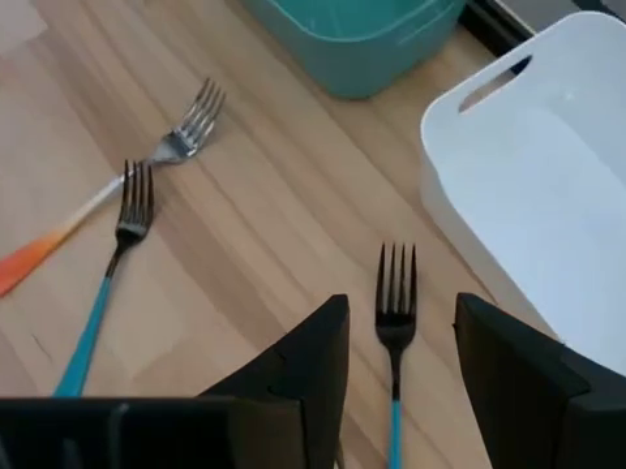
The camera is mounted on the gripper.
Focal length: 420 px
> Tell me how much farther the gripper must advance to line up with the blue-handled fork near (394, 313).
Approximately 13.8 centimeters.
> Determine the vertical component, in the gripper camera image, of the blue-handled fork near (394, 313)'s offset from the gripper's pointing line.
Down 8.3 centimeters.
